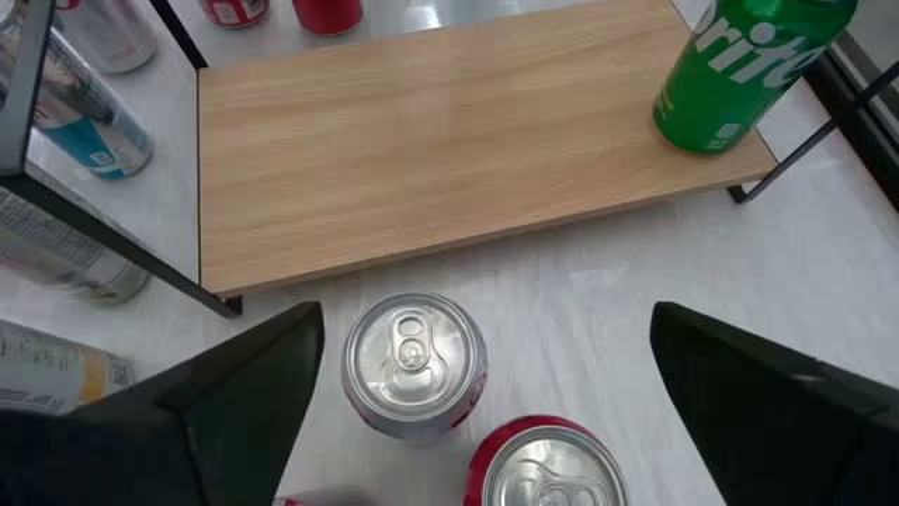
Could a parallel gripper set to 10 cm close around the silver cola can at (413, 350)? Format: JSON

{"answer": true}

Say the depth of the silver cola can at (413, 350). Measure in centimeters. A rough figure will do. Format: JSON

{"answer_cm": 19}

